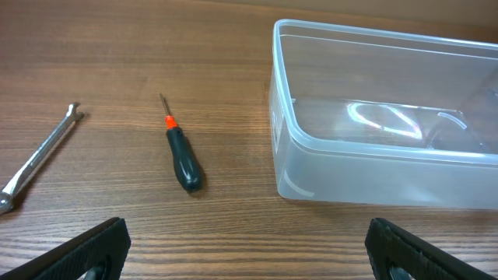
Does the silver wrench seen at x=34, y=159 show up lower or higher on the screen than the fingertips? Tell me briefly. In the 2D image, the silver wrench seen at x=34, y=159 appears higher than the fingertips.
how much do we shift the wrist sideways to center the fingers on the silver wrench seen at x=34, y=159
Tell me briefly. Close to 20.4 cm to the left.
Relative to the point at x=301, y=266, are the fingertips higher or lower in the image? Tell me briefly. The fingertips are higher in the image.
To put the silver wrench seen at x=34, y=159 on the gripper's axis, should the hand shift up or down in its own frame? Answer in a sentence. In the gripper frame, the vertical direction toward the silver wrench seen at x=34, y=159 is down.
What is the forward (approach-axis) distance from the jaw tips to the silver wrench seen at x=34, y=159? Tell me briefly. 13.4 cm from the fingertips.
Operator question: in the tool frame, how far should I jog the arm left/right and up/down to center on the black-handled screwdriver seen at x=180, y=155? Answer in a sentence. You'd move 6.8 cm to the left and 5.1 cm down.
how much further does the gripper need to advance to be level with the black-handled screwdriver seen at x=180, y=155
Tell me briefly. Approx. 14.7 cm.
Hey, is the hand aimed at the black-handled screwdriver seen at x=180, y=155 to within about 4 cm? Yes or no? No
